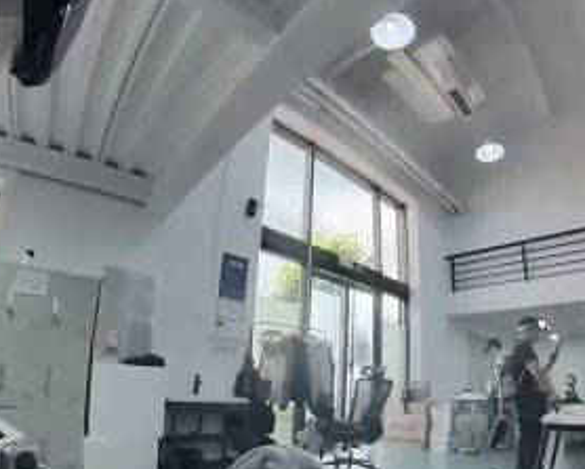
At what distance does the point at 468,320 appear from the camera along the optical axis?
580.9cm

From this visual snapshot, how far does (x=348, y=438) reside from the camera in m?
2.529

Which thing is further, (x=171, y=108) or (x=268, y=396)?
(x=268, y=396)

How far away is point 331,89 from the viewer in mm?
4443

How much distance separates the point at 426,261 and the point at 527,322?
3.270 meters

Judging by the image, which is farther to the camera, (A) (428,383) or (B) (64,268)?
(A) (428,383)

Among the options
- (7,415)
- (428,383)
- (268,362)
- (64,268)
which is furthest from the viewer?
(428,383)

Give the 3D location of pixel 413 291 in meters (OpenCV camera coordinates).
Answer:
(2.201, 0.968, 5.459)

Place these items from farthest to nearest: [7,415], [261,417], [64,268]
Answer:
[261,417], [64,268], [7,415]

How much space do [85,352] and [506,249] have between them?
6591 millimetres

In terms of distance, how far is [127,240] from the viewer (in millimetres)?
2655

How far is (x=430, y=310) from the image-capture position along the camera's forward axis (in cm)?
542.5

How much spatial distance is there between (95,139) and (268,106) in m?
1.522

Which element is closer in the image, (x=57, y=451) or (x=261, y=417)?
(x=57, y=451)

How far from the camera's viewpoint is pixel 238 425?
2.527 metres

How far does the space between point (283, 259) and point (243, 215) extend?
2.714ft

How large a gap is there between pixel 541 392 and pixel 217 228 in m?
3.473

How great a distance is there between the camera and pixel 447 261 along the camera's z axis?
20.644 ft

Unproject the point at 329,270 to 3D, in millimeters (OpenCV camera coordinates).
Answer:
(519, 492, 4418)

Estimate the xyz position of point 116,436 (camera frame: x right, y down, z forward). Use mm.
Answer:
(-1211, 1301, 1662)

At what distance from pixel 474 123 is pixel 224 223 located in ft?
16.187

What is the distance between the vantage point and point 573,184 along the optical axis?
4.632m

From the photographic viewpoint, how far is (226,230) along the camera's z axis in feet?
10.909
